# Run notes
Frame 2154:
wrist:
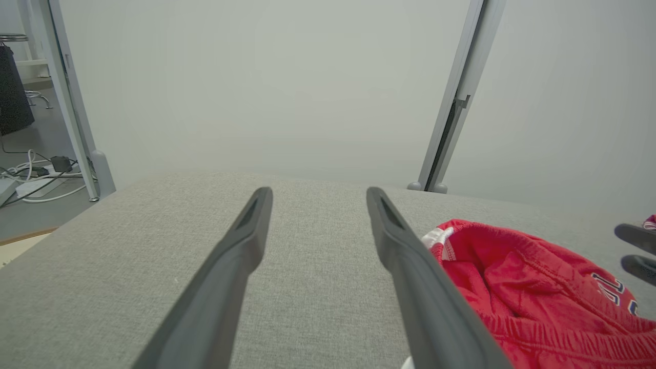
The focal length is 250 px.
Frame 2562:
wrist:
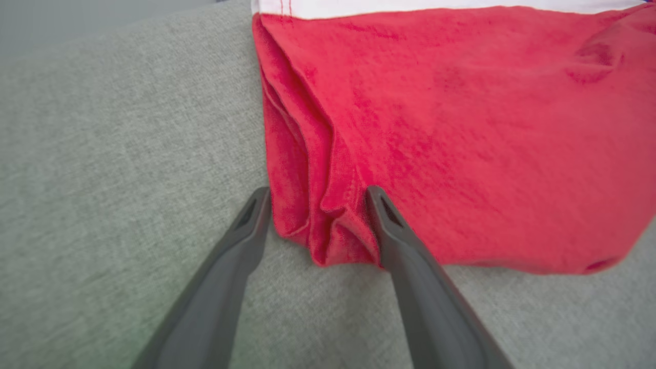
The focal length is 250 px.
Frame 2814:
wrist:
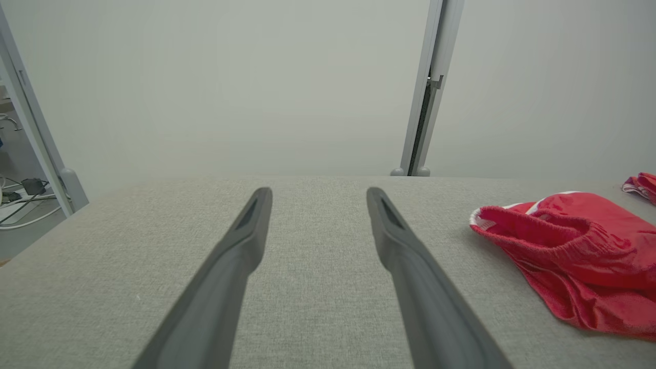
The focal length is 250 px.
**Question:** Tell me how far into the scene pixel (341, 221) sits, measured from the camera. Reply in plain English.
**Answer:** Its depth is about 30.7 cm.

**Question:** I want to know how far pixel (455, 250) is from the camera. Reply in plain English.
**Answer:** The camera is 26.1 cm from pixel (455, 250).

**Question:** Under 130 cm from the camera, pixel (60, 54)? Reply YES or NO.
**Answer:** YES.

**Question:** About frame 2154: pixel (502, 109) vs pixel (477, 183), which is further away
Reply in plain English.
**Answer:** Pixel (477, 183) is the more distant one.

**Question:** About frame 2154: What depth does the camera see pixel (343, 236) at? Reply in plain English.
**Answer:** Somewhere near 30.4 cm.

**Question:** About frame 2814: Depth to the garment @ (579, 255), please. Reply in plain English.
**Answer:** That's 19.0 cm.

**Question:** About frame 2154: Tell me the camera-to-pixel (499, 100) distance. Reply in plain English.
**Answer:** Its depth is about 64.6 cm.

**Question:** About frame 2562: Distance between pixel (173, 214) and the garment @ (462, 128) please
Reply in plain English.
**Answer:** About 13.6 cm.

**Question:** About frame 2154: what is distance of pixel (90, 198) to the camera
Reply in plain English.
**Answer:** Around 86.6 cm.

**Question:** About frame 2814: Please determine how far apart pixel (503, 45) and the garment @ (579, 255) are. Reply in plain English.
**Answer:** Best guess: 62.4 cm.

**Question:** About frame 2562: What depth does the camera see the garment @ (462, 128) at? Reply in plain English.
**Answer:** Its depth is about 12.6 cm.

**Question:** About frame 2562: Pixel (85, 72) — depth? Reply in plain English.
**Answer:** Maybe 11.6 cm.

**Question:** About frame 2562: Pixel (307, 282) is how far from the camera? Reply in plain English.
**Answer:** Its depth is about 8.9 cm.

